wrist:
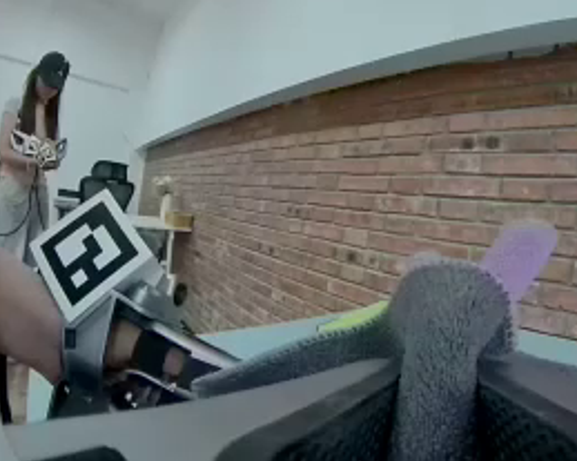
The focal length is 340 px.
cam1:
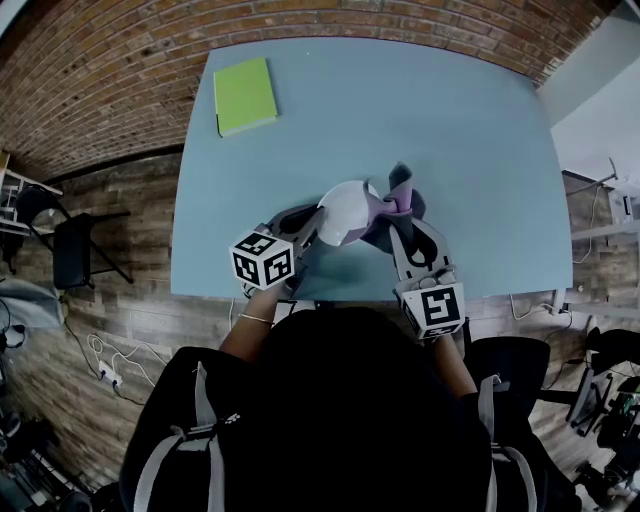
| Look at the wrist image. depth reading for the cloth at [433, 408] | 0.085 meters |
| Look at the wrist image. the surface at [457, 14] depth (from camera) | 0.647 meters |
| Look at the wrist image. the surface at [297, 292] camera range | 1.376 meters |
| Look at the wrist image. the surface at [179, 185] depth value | 2.984 meters |
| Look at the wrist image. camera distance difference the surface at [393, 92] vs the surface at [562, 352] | 0.527 meters |
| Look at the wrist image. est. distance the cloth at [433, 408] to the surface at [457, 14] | 0.880 meters |
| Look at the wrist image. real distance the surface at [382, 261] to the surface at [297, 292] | 0.476 meters |
